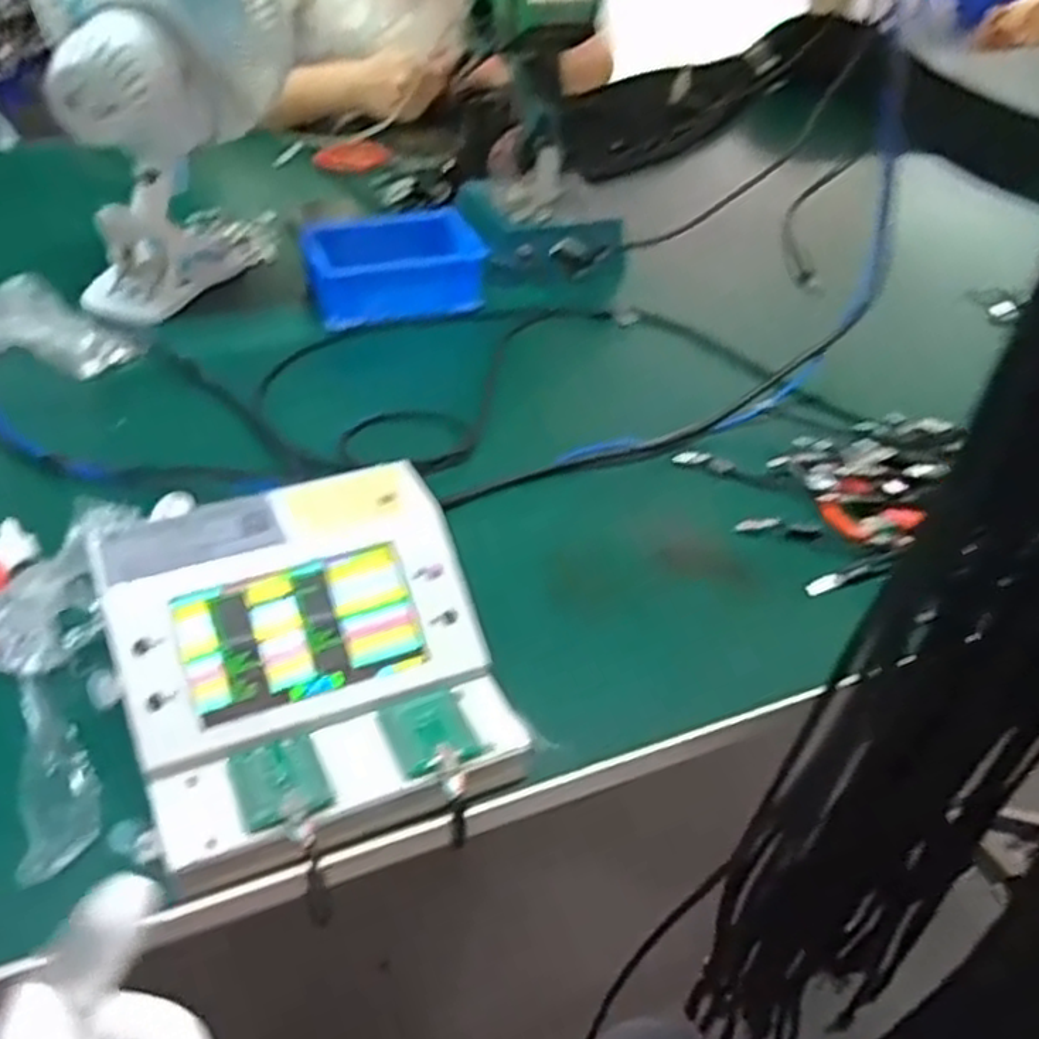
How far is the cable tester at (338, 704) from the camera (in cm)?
44.9
